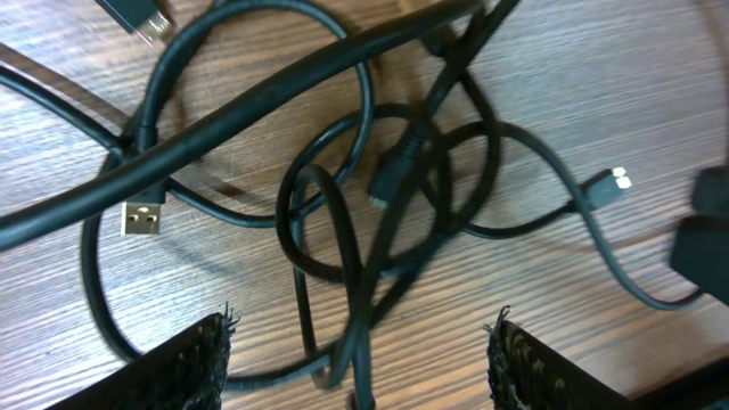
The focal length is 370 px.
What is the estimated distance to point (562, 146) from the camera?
8.28 inches

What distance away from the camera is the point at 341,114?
169mm

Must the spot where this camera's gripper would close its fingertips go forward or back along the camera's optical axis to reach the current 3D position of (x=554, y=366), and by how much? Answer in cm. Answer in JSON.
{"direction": "back", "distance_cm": 2.6}

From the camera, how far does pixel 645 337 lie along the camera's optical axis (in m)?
0.31

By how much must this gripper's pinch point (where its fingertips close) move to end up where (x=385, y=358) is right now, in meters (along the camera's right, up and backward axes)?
(0.014, -0.063, -0.139)

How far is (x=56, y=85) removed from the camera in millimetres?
136

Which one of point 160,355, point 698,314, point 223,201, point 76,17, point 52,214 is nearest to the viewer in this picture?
point 160,355

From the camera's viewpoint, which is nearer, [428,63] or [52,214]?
[52,214]

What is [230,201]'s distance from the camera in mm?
170

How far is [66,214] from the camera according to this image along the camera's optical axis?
3.61 inches

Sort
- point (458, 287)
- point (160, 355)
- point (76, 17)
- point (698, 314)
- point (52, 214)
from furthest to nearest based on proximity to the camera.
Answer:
point (698, 314), point (458, 287), point (76, 17), point (52, 214), point (160, 355)

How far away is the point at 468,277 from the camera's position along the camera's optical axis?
8.98 inches

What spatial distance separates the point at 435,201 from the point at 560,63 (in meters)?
0.10

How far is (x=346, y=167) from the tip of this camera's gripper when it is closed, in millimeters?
96

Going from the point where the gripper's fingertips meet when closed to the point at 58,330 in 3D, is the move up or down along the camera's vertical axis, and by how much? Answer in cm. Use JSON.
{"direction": "down", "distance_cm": 2.4}

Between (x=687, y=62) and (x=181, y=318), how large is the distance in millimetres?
314

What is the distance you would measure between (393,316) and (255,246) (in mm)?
94

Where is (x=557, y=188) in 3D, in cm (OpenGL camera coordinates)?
(11.5, 1.1, -22.1)

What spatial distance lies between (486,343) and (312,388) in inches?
4.78

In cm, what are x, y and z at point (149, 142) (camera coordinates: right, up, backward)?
(-8.5, 2.5, -14.5)

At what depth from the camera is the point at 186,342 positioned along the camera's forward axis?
77 millimetres

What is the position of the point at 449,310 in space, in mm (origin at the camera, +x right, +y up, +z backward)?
(53, -66, -234)

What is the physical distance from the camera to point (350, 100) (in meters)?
0.17

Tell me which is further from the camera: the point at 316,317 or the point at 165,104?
the point at 316,317

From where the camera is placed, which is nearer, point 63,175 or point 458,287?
point 63,175

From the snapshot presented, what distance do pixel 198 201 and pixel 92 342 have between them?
0.301 feet

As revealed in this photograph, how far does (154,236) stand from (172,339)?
0.11 meters
